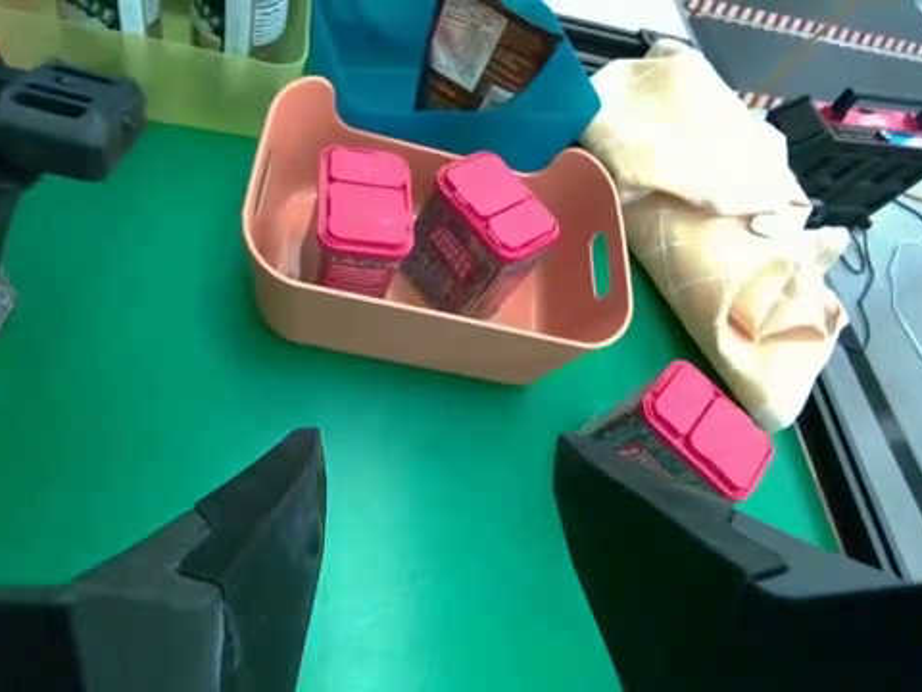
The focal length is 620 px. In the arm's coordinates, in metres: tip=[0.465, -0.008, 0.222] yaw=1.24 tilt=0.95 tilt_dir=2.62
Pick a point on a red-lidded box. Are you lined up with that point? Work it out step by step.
Red-lidded box: at (679, 431)
Spot straight below the gripper: (296, 631)
Error right in the image ≈ 0.165 m
Error up in the image ≈ 0.082 m
Image right, in the arm's axes = (cos(yaw), sin(yaw)) = (cos(1.24), sin(1.24)) = (0.325, 0.946)
Image up, in the arm's axes = (-sin(yaw), cos(yaw)) = (-0.946, 0.325)
Move = error right × image right + error up × image up = 0.165 × (0.325, 0.946) + 0.082 × (-0.946, 0.325) = (-0.024, 0.183) m
Goal = tip + move = (0.465, -0.008) + (-0.024, 0.183) = (0.441, 0.175) m
Length of the move = √((-0.024)² + 0.183²) = 0.185 m
Lined up (within 0.02 m)? 0.185 ≥ 0.02, so no
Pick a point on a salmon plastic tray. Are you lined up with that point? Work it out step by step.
Salmon plastic tray: at (559, 318)
Spot straight below the gripper: (296, 631)
Error right in the image ≈ 0.146 m
Error up in the image ≈ 0.181 m
Image right, in the arm's axes = (cos(yaw), sin(yaw)) = (cos(1.24), sin(1.24)) = (0.325, 0.946)
Image up, in the arm's axes = (-sin(yaw), cos(yaw)) = (-0.946, 0.325)
Move = error right × image right + error up × image up = 0.146 × (0.325, 0.946) + 0.181 × (-0.946, 0.325) = (-0.124, 0.197) m
Goal = tip + move = (0.465, -0.008) + (-0.124, 0.197) = (0.341, 0.189) m
Length of the move = √((-0.124)² + 0.197²) = 0.233 m
Lined up (within 0.02 m)? 0.233 ≥ 0.02, so no
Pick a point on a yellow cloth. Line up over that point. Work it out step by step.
Yellow cloth: at (692, 152)
Spot straight below the gripper: (296, 631)
Error right in the image ≈ 0.246 m
Error up in the image ≈ 0.311 m
Image right, in the arm's axes = (cos(yaw), sin(yaw)) = (cos(1.24), sin(1.24)) = (0.325, 0.946)
Image up, in the arm's axes = (-sin(yaw), cos(yaw)) = (-0.946, 0.325)
Move = error right × image right + error up × image up = 0.246 × (0.325, 0.946) + 0.311 × (-0.946, 0.325) = (-0.214, 0.334) m
Goal = tip + move = (0.465, -0.008) + (-0.214, 0.334) = (0.251, 0.326) m
Length of the move = √((-0.214)² + 0.334²) = 0.397 m
Lined up before moving (within 0.02 m)? 0.397 ≥ 0.02, so no
